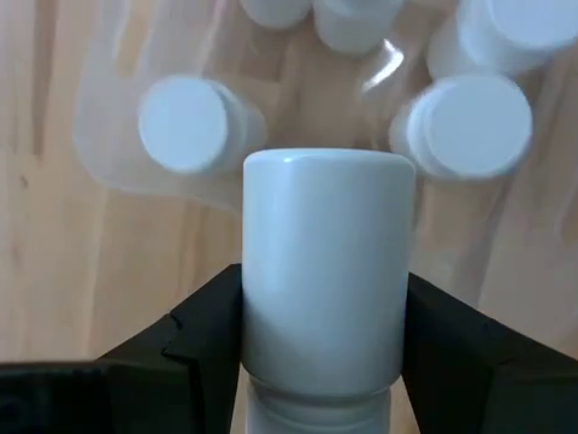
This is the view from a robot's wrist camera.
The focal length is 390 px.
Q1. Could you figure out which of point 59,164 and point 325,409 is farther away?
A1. Point 59,164

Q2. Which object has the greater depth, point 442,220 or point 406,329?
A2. Point 442,220

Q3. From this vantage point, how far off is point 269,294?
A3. 8.3 cm

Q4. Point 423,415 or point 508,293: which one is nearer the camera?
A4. Point 423,415

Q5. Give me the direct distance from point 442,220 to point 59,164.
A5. 22.8 cm

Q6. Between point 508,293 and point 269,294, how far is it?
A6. 18.9 cm

